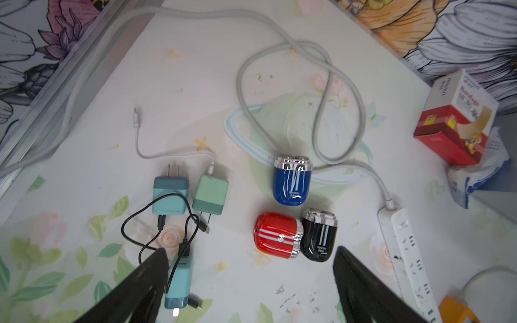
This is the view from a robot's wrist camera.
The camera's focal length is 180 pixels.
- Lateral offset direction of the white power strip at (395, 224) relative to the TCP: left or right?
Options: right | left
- right
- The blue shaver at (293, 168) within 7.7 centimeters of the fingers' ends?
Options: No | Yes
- No
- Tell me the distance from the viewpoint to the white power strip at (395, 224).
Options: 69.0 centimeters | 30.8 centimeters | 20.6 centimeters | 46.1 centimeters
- 30.8 centimeters
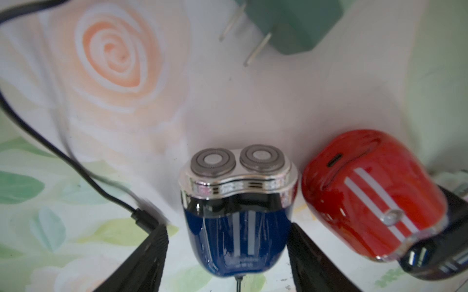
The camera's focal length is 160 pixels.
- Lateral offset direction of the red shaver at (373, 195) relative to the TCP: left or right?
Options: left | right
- right
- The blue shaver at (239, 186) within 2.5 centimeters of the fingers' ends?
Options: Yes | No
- No
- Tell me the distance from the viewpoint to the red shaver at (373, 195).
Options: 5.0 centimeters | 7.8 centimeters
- 7.8 centimeters
